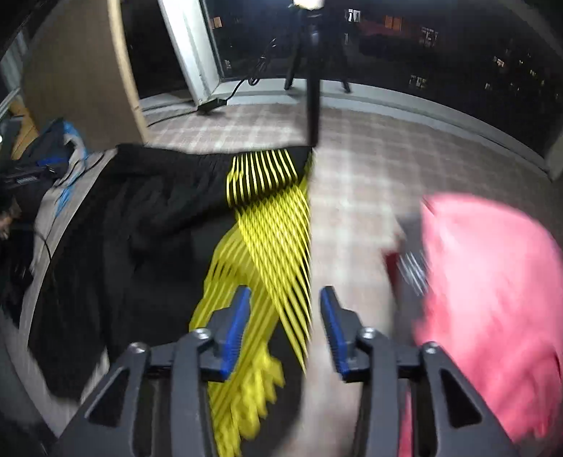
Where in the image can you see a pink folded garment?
(494, 296)

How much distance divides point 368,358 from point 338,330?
1.8 cm

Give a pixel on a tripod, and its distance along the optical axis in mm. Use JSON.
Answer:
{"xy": [312, 64], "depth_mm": 199}

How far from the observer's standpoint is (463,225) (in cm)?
11.8

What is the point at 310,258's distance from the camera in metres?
0.214

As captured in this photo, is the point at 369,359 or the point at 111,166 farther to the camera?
the point at 111,166

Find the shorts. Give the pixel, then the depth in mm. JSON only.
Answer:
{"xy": [131, 224], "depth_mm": 242}

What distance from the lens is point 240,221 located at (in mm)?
230

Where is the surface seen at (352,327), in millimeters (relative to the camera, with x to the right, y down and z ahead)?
(29, 41, 82)

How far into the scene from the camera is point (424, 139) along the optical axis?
28.7 cm

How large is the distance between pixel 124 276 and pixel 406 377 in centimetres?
27.8

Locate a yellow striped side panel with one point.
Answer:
(269, 238)

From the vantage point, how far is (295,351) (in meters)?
0.173

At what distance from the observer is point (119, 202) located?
0.862 feet

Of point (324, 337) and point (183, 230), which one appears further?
point (183, 230)

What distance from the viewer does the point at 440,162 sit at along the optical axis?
26.2cm

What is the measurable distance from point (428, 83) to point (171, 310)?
20.40 inches

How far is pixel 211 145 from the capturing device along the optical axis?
1.023 ft

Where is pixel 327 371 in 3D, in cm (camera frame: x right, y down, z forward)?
(4.0, 12.5, 16.3)

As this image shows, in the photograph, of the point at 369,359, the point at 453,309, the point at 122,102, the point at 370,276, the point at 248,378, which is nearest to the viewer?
the point at 369,359

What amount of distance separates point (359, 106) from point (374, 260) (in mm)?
280
